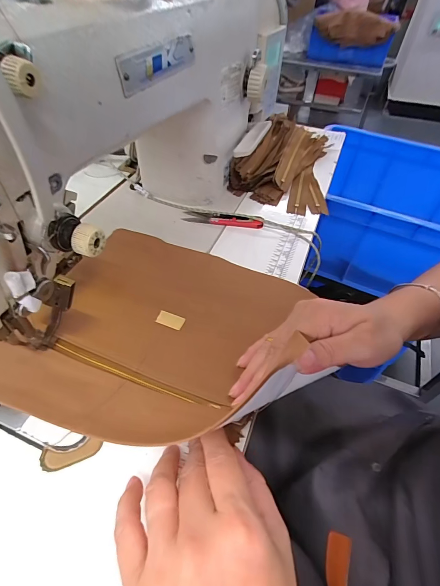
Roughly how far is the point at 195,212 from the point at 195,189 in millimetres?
30

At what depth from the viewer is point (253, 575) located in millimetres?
143

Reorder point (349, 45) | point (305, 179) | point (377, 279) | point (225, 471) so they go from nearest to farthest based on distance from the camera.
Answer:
1. point (225, 471)
2. point (305, 179)
3. point (377, 279)
4. point (349, 45)

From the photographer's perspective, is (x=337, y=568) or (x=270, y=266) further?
(x=270, y=266)

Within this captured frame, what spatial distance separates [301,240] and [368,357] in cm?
20.7

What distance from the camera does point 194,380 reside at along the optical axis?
267 millimetres

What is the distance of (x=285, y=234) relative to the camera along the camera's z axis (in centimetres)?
40.9

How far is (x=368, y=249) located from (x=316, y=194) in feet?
0.699

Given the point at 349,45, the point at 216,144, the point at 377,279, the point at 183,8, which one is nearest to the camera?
the point at 183,8

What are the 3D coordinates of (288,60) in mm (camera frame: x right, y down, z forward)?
(428, -1461, 2011)

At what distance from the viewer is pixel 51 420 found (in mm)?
219

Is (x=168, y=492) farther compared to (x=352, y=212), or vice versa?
(x=352, y=212)

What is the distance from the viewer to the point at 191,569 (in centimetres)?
14.0

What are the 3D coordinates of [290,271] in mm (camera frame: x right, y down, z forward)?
(82, -25, 365)

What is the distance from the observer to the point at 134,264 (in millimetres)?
363

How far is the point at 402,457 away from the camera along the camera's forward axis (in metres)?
0.340

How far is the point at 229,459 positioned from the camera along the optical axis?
183 millimetres

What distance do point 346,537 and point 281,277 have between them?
0.254 meters

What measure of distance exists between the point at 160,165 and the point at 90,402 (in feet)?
0.990

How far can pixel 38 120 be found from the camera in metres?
0.173

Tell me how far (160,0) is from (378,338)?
11.97 inches

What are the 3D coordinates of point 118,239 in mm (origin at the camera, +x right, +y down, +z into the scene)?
(-126, -67, 390)

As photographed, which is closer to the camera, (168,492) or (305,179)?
(168,492)
